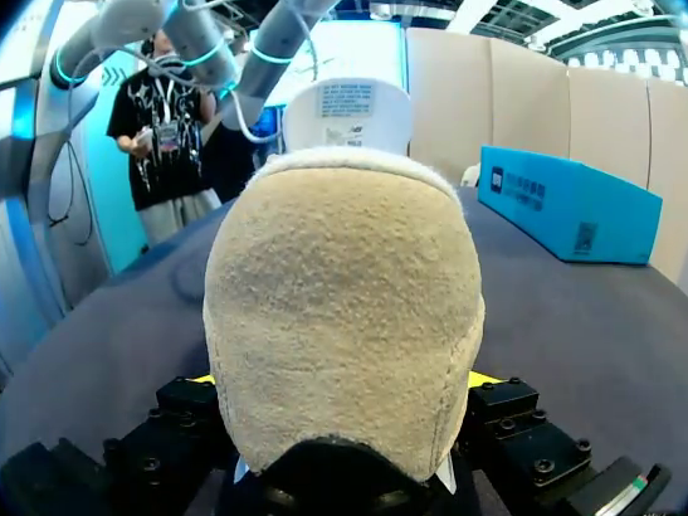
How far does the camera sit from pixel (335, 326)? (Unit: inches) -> roughly 2.0 in
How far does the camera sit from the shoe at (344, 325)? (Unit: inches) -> roughly 2.0 in
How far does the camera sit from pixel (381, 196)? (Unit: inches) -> roughly 2.1 in
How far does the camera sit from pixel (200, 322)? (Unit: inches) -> roughly 7.7 in
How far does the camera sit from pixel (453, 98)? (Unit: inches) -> roughly 61.2 in
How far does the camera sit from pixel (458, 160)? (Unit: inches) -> roughly 69.2 in
